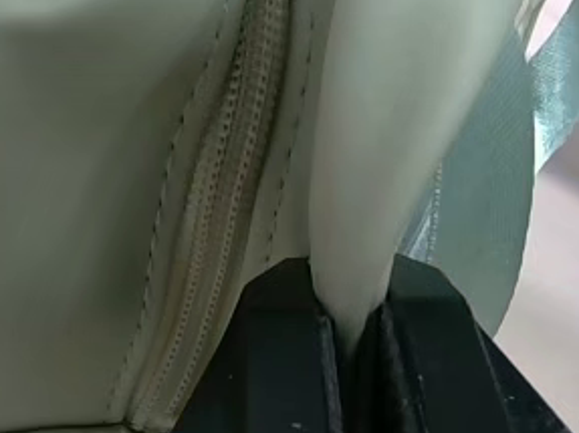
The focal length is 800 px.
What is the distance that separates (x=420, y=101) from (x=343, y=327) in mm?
24

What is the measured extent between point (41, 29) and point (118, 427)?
5.5cm

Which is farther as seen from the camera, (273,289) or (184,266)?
(184,266)

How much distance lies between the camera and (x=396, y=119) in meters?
0.079

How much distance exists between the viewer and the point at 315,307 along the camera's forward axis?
0.078 metres

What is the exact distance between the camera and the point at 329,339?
2.86 inches

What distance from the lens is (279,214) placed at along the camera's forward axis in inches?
3.80

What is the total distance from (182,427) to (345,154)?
3.2 centimetres

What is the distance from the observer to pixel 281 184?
96mm

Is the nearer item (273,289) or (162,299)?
(273,289)

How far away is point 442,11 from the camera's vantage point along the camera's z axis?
82 mm

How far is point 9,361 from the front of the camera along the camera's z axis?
0.325 ft

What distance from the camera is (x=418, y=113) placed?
0.260ft

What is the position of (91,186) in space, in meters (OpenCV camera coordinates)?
(-0.023, -0.004, 0.093)

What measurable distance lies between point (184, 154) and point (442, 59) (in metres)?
0.034

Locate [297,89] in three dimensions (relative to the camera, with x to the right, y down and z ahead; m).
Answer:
(0.001, -0.015, 0.093)

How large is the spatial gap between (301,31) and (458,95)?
0.83 inches

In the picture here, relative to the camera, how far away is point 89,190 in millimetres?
93

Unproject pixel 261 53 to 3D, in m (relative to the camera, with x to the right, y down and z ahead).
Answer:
(-0.003, -0.019, 0.092)
